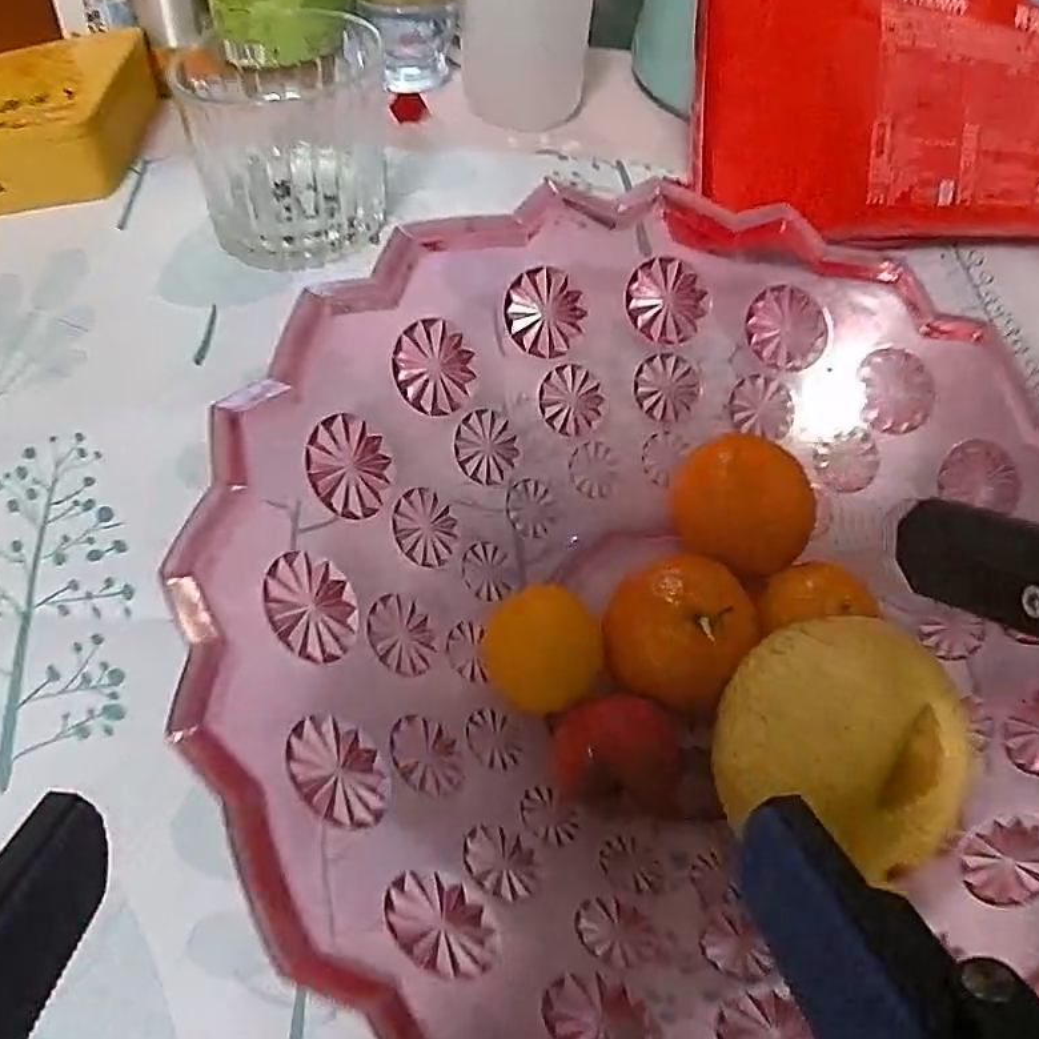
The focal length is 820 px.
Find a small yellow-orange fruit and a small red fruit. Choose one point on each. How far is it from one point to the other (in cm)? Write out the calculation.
Small yellow-orange fruit: pixel (537, 648), depth ≈ 21.3 cm
Small red fruit: pixel (617, 747), depth ≈ 19.9 cm
Difference in the image plane ≈ 3.1 cm
Depth difference = 21.3 − 19.9 = 1.4 cm
Straight-line distance = √(difference in the image plane² + depth difference²) = √(3.1² + 1.4²) = 3.4 cm
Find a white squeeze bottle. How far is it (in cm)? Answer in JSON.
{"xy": [526, 11], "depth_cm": 30.9}
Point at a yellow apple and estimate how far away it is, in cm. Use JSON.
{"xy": [839, 737], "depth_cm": 15.8}
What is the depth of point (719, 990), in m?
0.167
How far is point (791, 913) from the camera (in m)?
0.092
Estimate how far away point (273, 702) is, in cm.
18.4
